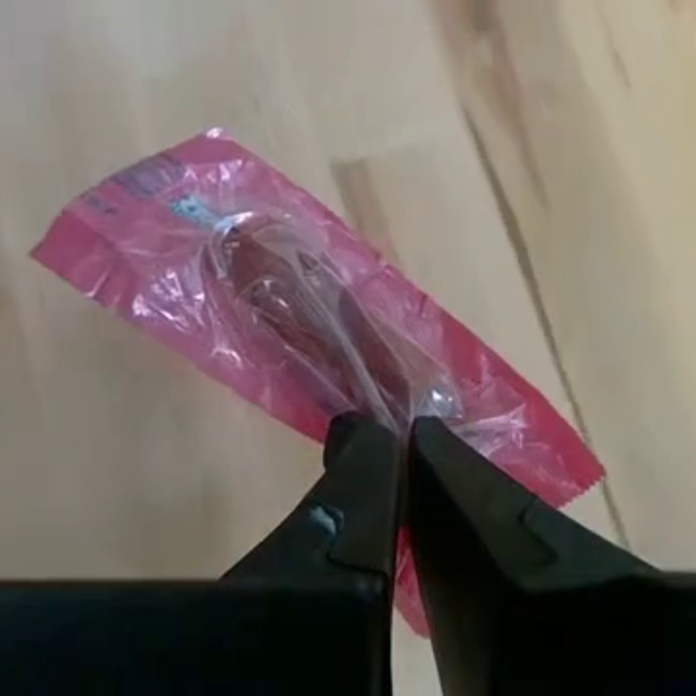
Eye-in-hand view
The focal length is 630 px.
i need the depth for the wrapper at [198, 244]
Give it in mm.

I'd say 117 mm.

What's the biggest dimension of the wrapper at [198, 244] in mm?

It's 104 mm long.

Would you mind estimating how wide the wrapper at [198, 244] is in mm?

Something like 36 mm.

